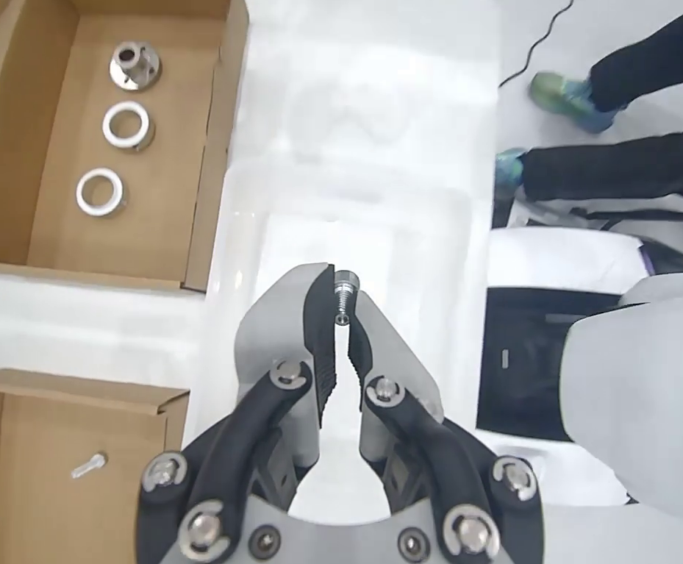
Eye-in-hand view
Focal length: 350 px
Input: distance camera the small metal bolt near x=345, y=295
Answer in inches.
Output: About 5.3 inches
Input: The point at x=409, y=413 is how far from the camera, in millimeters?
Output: About 83 millimeters
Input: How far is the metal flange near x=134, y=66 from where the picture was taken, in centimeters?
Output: About 36.5 centimeters
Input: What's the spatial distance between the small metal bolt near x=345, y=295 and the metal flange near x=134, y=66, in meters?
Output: About 0.394 meters
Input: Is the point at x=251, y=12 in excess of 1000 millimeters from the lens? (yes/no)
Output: No
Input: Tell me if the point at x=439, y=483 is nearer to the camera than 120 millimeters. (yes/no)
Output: Yes
